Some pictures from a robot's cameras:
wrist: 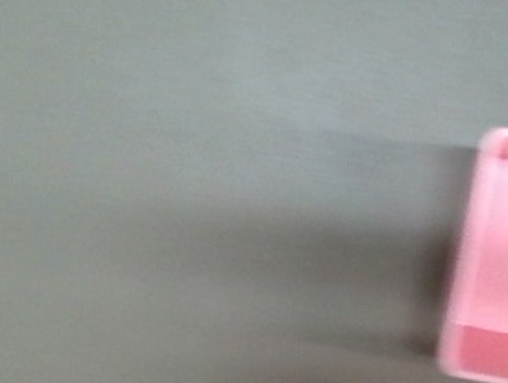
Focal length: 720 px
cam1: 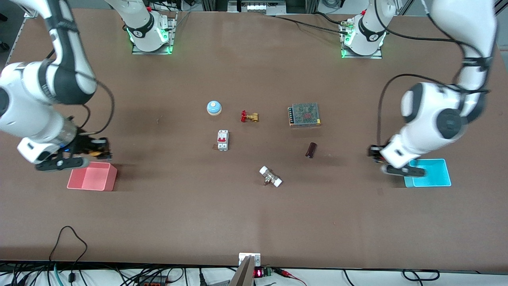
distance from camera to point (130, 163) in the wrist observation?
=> 38.6 centimetres.
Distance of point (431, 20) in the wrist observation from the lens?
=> 36.3 centimetres.
